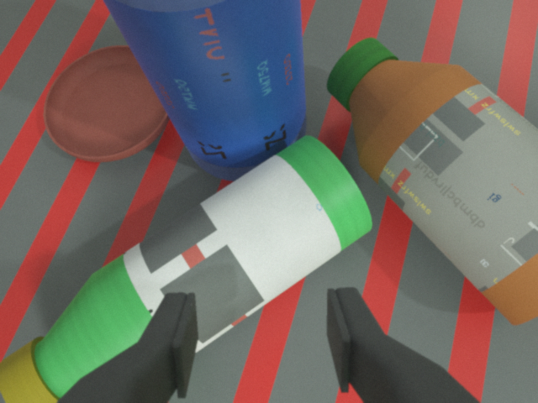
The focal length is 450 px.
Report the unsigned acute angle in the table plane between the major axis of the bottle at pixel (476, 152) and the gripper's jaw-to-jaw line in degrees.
55
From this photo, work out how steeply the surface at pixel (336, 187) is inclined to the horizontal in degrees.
23
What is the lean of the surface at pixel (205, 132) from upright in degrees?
0
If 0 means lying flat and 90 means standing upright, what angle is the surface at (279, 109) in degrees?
90
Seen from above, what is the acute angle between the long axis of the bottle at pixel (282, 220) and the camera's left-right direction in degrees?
34
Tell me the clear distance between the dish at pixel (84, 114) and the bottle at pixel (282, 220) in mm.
53
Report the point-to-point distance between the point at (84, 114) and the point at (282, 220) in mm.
139
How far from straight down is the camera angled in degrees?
23
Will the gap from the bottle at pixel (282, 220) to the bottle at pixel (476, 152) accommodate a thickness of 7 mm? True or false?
true
